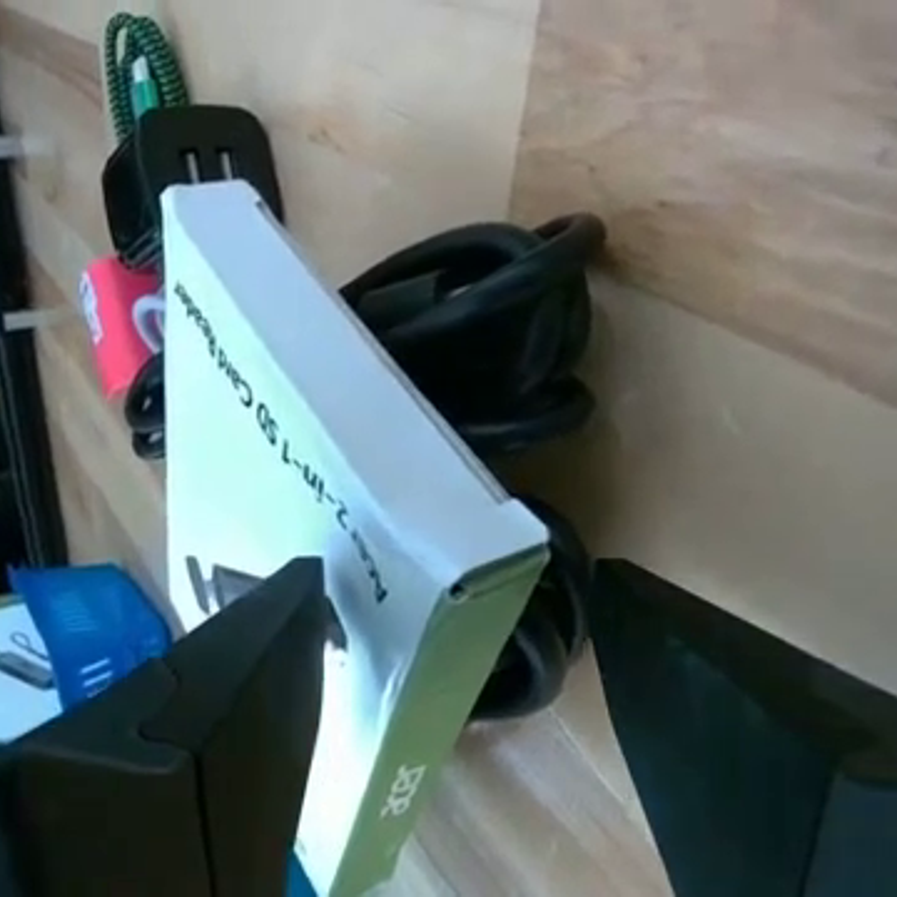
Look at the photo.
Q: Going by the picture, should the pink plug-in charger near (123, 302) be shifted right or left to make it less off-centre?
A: Right
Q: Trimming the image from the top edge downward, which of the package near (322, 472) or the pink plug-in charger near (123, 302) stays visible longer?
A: The package
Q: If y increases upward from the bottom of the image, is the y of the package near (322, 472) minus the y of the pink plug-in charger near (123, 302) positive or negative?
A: Negative
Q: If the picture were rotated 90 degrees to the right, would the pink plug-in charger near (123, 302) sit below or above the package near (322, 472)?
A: Above
